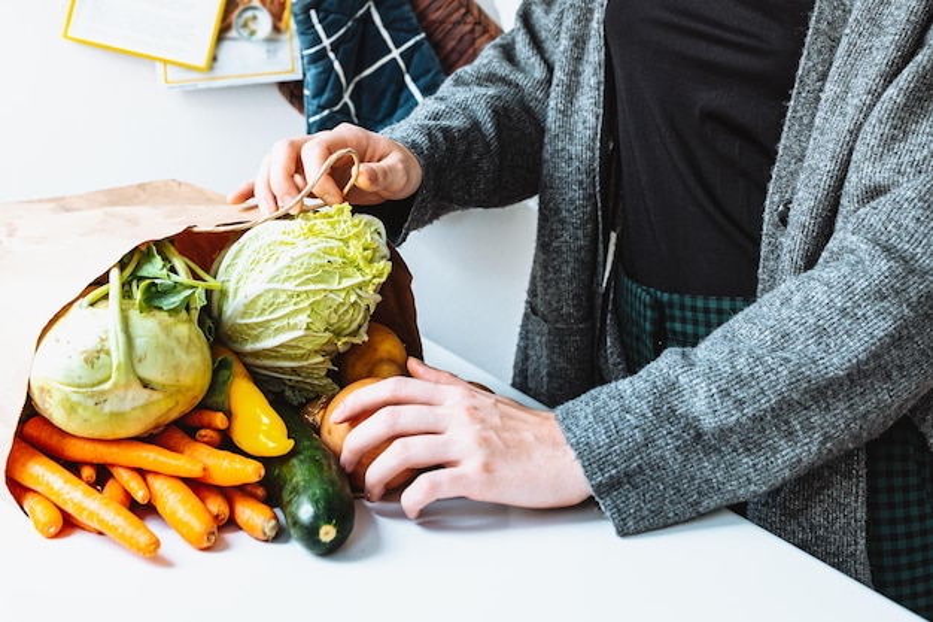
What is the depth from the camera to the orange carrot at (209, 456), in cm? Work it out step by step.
Opposite edges: (151, 438), (256, 482)
Real span parallel to the image plane ≈ 9.0 cm
Apparent span = √((256 − 151)² + (482 − 438)²) = 114 px
Focal length ≈ 960 px
Depth = focal length × real span / apparent span = 960 × 9.0 / 114 = 75.8 cm
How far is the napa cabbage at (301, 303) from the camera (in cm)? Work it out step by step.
Opposite edges: (304, 211), (303, 402)
Real span parallel to the image plane ≈ 16.8 cm
Apparent span = √((304 − 303)² + (402 − 211)²) = 191 px
Depth = focal length × real span / apparent span = 960 × 16.8 / 191 = 84.4 cm
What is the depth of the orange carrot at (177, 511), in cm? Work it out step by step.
Opposite edges: (147, 472), (211, 547)
Real span parallel to the image plane ≈ 7.6 cm
Apparent span = √((211 − 147)² + (547 − 472)²) = 99 px
Depth = focal length × real span / apparent span = 960 × 7.6 / 99 = 73.7 cm
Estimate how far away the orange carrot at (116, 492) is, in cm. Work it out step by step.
Opposite edges: (103, 485), (131, 503)
Real span parallel to the image plane ≈ 2.6 cm
Apparent span = √((131 − 103)² + (503 − 485)²) = 33 px
Depth = focal length × real span / apparent span = 960 × 2.6 / 33 = 75.6 cm
